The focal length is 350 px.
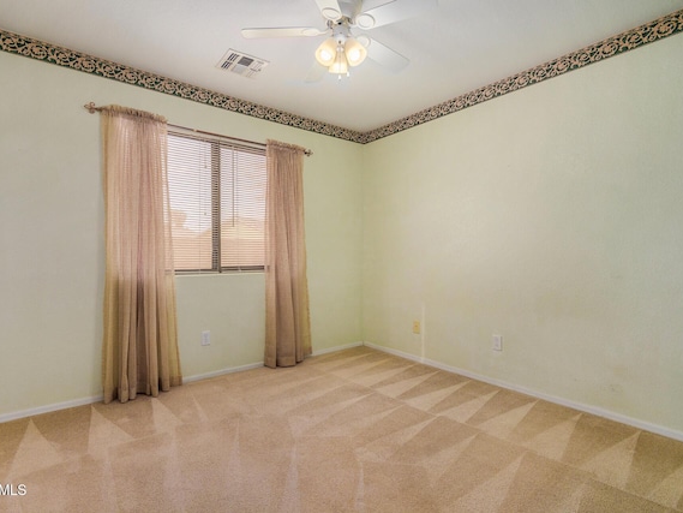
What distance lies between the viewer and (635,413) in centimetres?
241

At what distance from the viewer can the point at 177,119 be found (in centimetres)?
296

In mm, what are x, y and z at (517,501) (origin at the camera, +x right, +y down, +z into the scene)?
(798, 1114, 1650)

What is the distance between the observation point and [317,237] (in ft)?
12.9

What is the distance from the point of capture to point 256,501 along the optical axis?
5.21 ft

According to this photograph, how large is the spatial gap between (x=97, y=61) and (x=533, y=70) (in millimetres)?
3341

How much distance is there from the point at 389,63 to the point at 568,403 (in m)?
2.71

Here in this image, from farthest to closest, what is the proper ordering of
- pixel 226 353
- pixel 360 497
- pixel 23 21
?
pixel 226 353 → pixel 23 21 → pixel 360 497

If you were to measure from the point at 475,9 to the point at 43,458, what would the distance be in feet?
11.6

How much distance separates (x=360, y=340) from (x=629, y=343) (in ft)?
8.51

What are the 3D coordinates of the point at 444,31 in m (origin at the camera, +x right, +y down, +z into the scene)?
(0.67, -1.46, 2.35)

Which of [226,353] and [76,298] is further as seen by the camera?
[226,353]

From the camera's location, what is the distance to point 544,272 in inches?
111

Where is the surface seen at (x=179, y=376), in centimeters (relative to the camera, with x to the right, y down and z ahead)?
(-138, 102, 293)

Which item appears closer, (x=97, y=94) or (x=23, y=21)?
(x=23, y=21)

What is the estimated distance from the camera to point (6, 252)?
2.23 m

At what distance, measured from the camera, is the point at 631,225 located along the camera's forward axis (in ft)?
7.94

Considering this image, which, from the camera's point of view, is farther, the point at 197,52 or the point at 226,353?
the point at 226,353

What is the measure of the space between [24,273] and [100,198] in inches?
27.5

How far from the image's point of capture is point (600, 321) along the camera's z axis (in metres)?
2.55

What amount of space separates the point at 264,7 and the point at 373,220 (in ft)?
8.35

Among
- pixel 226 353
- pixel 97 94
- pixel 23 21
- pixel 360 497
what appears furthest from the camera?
pixel 226 353

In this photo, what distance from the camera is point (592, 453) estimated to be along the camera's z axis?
2.06m
